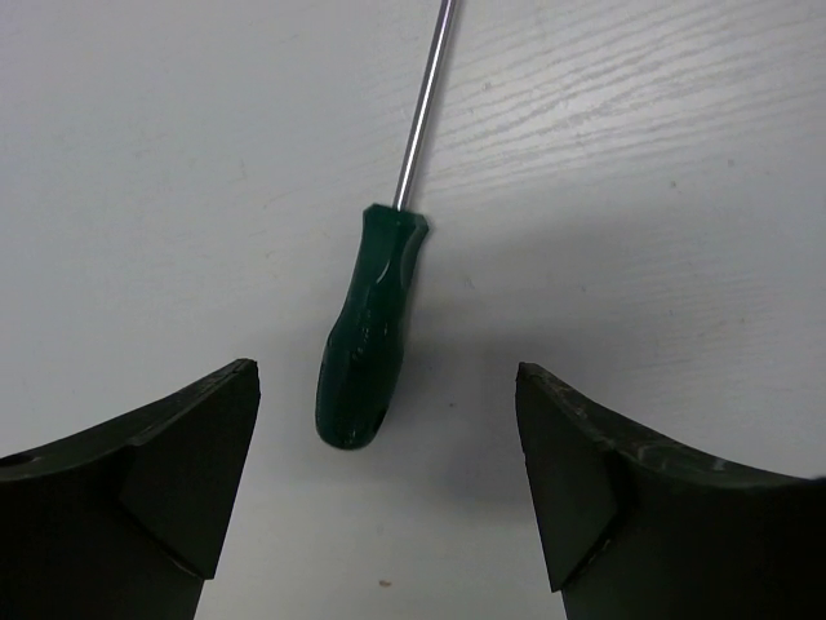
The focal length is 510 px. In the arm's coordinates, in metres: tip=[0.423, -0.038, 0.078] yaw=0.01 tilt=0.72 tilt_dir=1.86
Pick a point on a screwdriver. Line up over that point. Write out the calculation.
Screwdriver: pixel (365, 342)
Where the gripper would land: (427, 327)
Offset right in the image: about -0.018 m
Offset up in the image: about -0.001 m
Image right, in the arm's axes = (cos(yaw), sin(yaw)) = (cos(0.01), sin(0.01)) = (1.000, 0.010)
Image up, in the arm's axes = (-sin(yaw), cos(yaw)) = (-0.010, 1.000)
Move = offset right * image right + offset up * image up = -0.018 * (1.000, 0.010) + (-0.001) * (-0.010, 1.000) = (-0.018, -0.001) m
Goal = tip + move = (0.423, -0.038) + (-0.018, -0.001) = (0.405, -0.039) m
Distance to move = sqrt((-0.018)^2 + (-0.001)^2) = 0.018 m
Lined up to begin with (within 0.02 m)? 0.018 < 0.02, so yes
